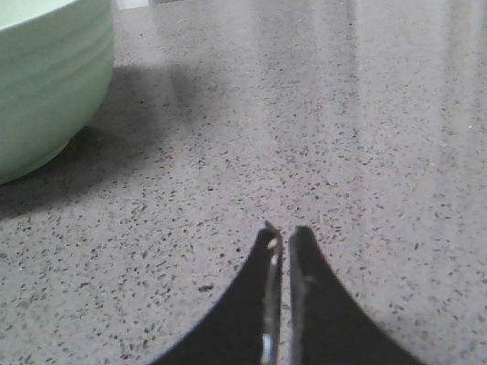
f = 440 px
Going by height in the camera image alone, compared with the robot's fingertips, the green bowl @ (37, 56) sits higher.
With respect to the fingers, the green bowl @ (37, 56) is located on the left.
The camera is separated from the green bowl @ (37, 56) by 213 millimetres.
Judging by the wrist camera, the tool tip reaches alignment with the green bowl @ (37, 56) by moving up.
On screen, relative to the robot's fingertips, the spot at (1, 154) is higher.
